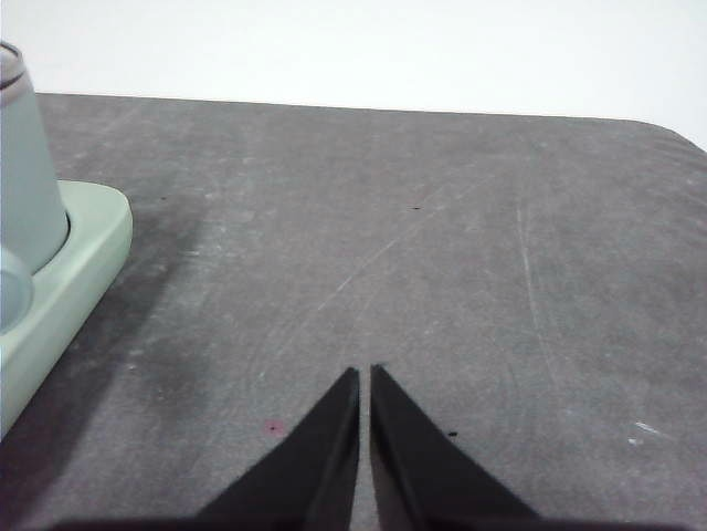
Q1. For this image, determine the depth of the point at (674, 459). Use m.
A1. ~0.246m

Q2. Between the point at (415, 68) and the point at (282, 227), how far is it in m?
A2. ~0.365m

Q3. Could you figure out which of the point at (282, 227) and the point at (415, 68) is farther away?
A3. the point at (415, 68)

